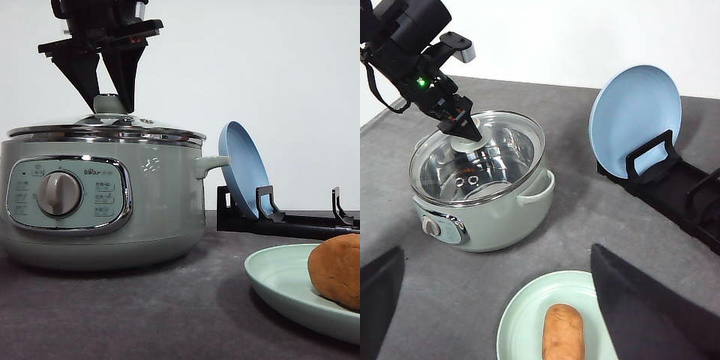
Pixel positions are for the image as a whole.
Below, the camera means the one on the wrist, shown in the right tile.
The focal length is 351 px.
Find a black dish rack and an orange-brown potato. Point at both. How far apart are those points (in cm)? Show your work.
Black dish rack: pixel (693, 197), depth ~ 54.0 cm
Orange-brown potato: pixel (563, 333), depth ~ 43.9 cm
Difference in the image plane ~ 27.1 cm
Depth difference = 54.0 - 43.9 = 10.1 cm
Straight-line distance = sqrt(difference in the image plane**2 + depth difference**2) = sqrt(27.1**2 + 10.1**2) = 28.9 cm
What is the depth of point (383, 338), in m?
0.109
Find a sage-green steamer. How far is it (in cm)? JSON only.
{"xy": [506, 212], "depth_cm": 53.9}
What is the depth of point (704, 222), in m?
0.544
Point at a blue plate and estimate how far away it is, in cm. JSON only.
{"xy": [634, 115], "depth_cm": 64.4}
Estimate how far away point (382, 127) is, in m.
1.028
